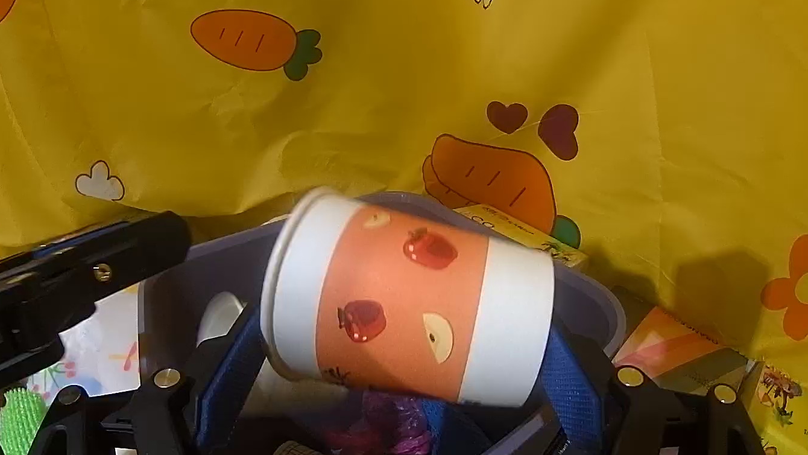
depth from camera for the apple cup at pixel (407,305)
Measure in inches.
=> 3.8
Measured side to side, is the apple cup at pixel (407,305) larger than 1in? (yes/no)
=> yes
